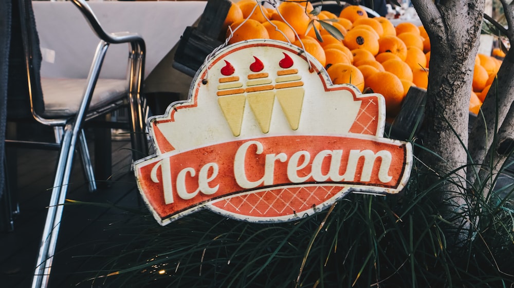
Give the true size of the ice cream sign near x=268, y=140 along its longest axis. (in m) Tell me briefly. Around 0.38 m, longest side.
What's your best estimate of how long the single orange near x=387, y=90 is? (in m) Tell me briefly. around 0.09 m
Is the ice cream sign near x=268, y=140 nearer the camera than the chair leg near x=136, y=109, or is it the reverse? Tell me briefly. It's the ice cream sign.
